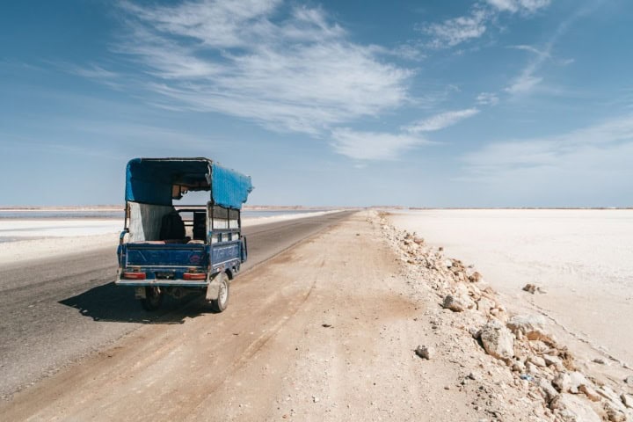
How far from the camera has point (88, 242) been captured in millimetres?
25438

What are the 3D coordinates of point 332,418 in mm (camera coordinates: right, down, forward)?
(207, 2639, 4758)

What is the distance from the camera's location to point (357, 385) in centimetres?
562

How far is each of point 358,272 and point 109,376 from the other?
10.5m

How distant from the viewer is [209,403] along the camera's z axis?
505 centimetres

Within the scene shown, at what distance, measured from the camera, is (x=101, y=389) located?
17.7 feet

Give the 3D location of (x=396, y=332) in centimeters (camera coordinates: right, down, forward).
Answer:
(170, 261, 799)

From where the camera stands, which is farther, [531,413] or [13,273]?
[13,273]

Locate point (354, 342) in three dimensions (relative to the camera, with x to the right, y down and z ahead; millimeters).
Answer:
(758, 2606, 7402)

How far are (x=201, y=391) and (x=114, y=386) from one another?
1.31m

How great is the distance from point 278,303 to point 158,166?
4971 millimetres

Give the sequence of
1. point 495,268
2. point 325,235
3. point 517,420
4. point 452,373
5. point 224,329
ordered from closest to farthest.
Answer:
point 517,420
point 452,373
point 224,329
point 495,268
point 325,235

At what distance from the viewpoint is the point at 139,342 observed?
7.27 metres

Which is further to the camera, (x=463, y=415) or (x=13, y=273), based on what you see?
(x=13, y=273)

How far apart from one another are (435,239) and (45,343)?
33192 mm

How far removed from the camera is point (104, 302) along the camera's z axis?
33.2 ft

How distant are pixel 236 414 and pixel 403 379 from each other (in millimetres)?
2610

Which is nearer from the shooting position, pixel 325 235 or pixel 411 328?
pixel 411 328

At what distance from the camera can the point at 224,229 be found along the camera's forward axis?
9977mm

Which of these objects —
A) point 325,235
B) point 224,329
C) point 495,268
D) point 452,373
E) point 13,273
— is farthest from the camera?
point 325,235

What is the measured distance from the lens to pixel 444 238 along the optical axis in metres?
36.4

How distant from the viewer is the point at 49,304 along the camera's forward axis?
32.2 ft

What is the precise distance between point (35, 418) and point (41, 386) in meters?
0.97
